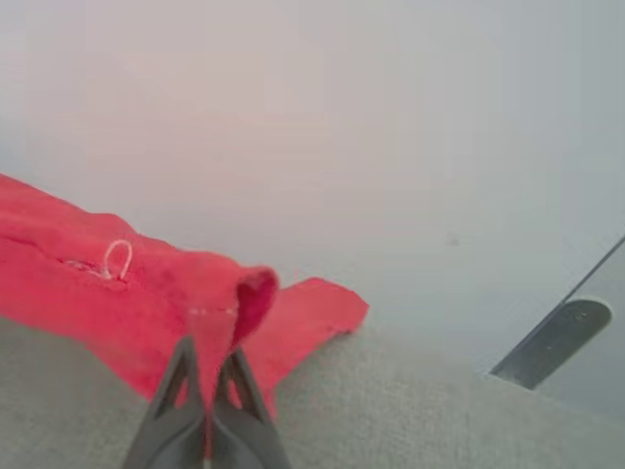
How far away from the viewer does the pale wall at (206, 72) sit? Use mm. No need to be exact. Digits only. 420
The surface at (459, 67) — depth? Use mm. No need to be exact. Digits only. 370
Is it the case that the surface at (501, 181) is closer to the camera than the surface at (392, 290)? Answer yes or no. yes
What depth does the camera see the surface at (53, 30) at? Use mm. No need to be exact. Digits only. 435
Which object has the greater depth, the surface at (508, 393) or the surface at (261, 159)? surface at (261, 159)
Work out how far the surface at (53, 30) is from the surface at (261, 159). Use mm. No need to be exact. Digits only. 241
Now find how far the pale wall at (206, 72) is from the surface at (425, 205). Use mm. No need to be exact. Digits only. 225
